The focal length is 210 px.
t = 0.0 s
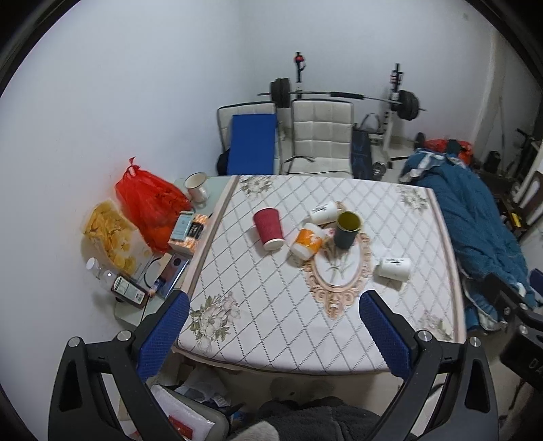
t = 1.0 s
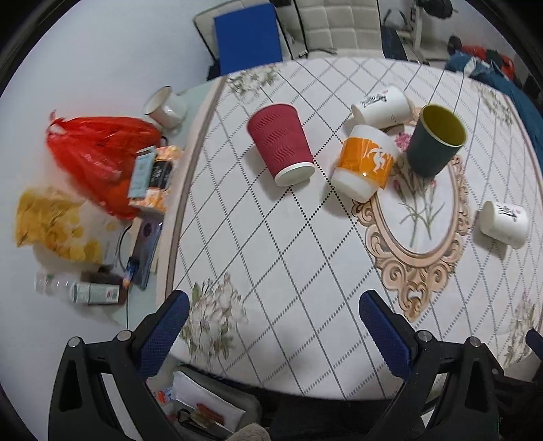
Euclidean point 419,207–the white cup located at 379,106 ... 170mm
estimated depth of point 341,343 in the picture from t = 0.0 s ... 457mm
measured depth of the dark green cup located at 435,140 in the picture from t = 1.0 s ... 173mm
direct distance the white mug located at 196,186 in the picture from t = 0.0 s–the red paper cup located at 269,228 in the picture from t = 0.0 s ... 366mm
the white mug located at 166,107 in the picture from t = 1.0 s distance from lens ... 393mm
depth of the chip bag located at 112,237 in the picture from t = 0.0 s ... 493mm
